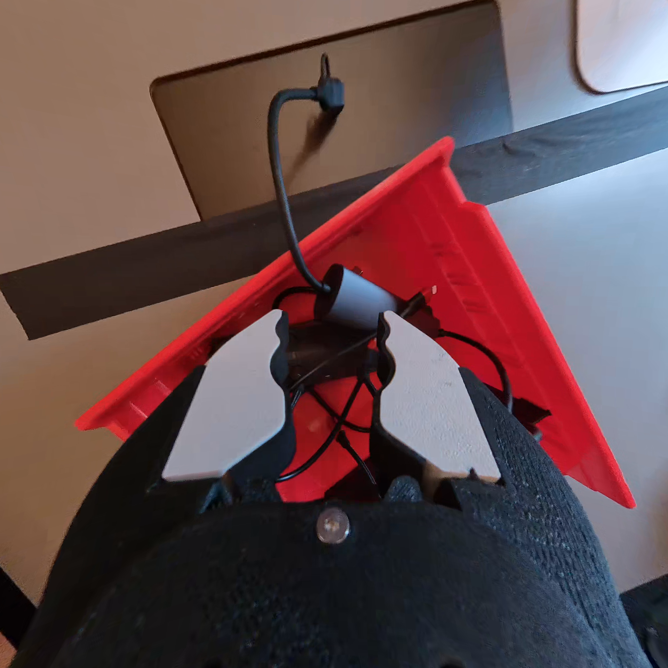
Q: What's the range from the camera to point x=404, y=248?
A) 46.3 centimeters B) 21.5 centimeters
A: B
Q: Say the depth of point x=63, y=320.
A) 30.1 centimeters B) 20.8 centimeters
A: B
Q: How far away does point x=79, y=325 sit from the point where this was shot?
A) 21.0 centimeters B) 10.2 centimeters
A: A
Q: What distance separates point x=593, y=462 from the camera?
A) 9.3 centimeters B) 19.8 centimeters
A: B
